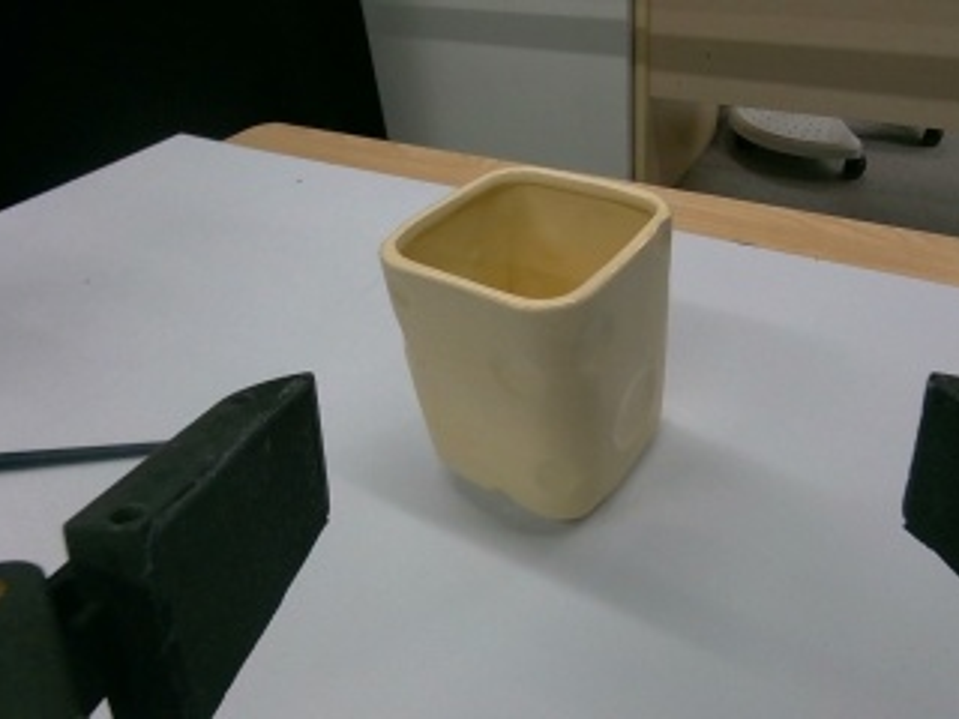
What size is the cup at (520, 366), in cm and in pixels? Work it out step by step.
Real size ≈ 12.7 cm
Opposite edges: (514, 497), (530, 168)
Size in pixels = √((530 - 514)² + (497 - 168)²) = 329 px
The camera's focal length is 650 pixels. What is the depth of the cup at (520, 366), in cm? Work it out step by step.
Depth = focal length · real size / size in pixels = 650 · 12.7 / 329 = 25.1 cm
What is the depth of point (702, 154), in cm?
188.2
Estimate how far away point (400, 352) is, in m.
0.347
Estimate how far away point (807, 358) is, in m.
0.320
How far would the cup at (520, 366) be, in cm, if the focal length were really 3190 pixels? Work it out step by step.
Depth = focal length · real size / size in pixels = 3190 · 12.7 / 329 = 123.1 cm
